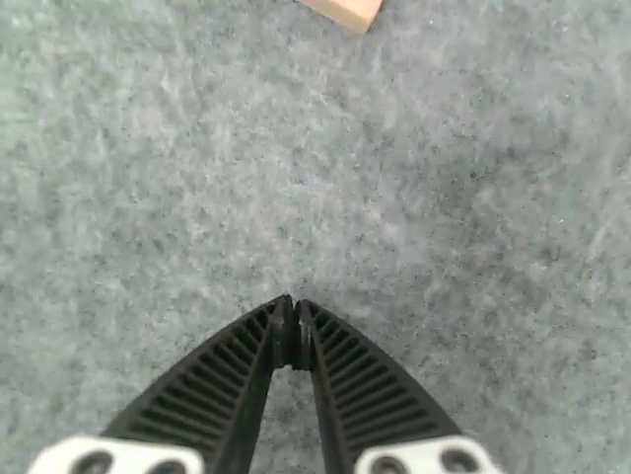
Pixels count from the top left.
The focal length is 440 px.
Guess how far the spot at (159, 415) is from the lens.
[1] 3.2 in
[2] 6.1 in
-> 1
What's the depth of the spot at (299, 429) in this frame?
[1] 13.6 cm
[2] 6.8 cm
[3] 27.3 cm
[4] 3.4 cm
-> 1
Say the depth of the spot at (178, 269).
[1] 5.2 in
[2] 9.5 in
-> 1
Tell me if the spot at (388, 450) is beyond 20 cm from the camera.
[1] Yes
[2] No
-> 2
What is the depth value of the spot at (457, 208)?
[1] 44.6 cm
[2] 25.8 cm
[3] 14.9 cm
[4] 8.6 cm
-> 3
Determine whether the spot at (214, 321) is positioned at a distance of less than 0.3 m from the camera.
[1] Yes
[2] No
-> 1
